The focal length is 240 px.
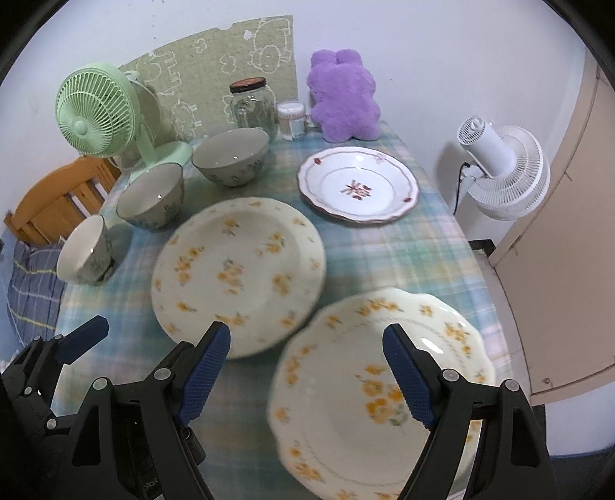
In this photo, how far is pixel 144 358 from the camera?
22.2cm

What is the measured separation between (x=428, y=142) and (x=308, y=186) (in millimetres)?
507

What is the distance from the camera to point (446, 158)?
614mm

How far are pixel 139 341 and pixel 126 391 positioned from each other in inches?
9.21

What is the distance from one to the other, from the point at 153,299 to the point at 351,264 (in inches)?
9.35

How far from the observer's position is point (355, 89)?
14.12 inches

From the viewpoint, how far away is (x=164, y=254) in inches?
10.39

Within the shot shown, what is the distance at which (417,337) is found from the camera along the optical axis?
8.37 inches

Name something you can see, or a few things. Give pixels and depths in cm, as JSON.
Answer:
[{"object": "round flowered plate", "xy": [238, 272], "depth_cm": 27.6}, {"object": "scalloped yellow-flowered plate", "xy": [378, 389], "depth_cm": 19.6}]

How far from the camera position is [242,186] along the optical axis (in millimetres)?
373

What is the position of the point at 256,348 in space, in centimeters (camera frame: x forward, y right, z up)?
(20.0, -4.4, -7.6)

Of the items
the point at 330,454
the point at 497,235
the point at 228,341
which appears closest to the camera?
the point at 228,341

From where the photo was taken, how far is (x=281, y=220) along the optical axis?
11.10 inches

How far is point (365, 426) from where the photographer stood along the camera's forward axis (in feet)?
0.594

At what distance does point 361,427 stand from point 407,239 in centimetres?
23.2

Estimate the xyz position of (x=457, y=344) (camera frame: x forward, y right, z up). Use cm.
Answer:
(19.4, 15.4, -8.2)

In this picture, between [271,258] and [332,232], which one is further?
[332,232]

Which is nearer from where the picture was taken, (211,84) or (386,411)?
(386,411)
